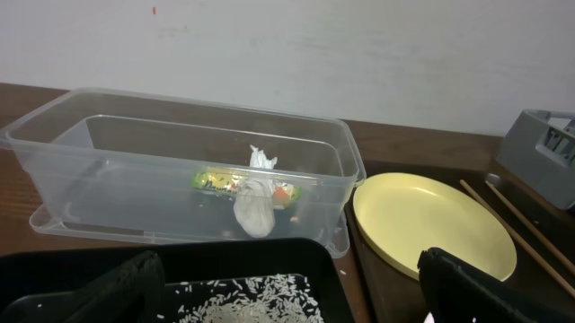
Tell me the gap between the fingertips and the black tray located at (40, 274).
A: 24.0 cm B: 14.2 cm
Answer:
A: 24.0 cm
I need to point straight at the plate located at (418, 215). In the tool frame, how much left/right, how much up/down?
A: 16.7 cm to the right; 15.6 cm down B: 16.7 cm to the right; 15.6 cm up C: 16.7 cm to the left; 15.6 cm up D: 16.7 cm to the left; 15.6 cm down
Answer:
A: 16.7 cm to the right; 15.6 cm down
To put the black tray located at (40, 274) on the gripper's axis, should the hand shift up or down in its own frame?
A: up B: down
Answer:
B: down
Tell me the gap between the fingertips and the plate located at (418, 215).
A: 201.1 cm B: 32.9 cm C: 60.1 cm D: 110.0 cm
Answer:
B: 32.9 cm
